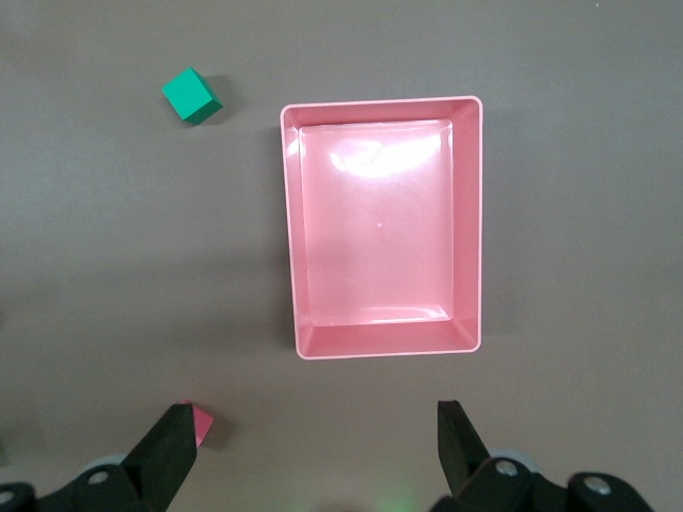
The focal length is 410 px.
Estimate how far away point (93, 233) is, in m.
0.615
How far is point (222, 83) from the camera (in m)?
0.580
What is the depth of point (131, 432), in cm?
67.0
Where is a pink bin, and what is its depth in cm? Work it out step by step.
Position in the image: (463, 224)
Opposite edges: (381, 102), (393, 355)
Size in the image = sqrt((393 - 381)^2 + (355 - 102)^2) = 253 px
True size ≈ 32.7 cm
Depth = focal length * true size / size in the image = 410 * 32.7 / 253 = 53.0 cm
